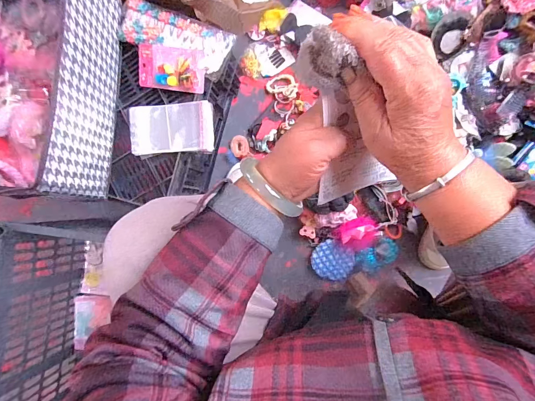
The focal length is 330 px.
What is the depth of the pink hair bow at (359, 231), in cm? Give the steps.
Endpoints: (336, 231), (378, 231)
Real span ≈ 9.0 cm
Apparent span = 378 − 336 = 42 px
Distance from the camera = focal length × real span ÷ apparent span = 330 × 9.0 ÷ 42 = 70.7 cm
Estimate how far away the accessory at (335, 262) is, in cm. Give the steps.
Endpoints: (310, 260), (355, 260)
Real span ≈ 10.7 cm
Apparent span = 355 − 310 = 45 px
Distance from the camera = focal length × real span ÷ apparent span = 330 × 10.7 ÷ 45 = 78.5 cm
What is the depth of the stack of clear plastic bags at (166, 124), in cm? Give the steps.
Endpoints: (129, 129), (213, 124)
Real span ≈ 16.6 cm
Apparent span = √((213 − 129)² + (129 − 124)²) = 84 px
Distance from the camera = focal length × real span ÷ apparent span = 330 × 16.6 ÷ 84 = 65.2 cm
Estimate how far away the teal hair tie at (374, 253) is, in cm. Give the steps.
Endpoints: (359, 266), (396, 243)
Real span ≈ 10.0 cm
Apparent span = √((396 − 359)² + (266 − 243)²) = 44 px
Distance from the camera = focal length × real span ÷ apparent span = 330 × 10.0 ÷ 44 = 75.0 cm
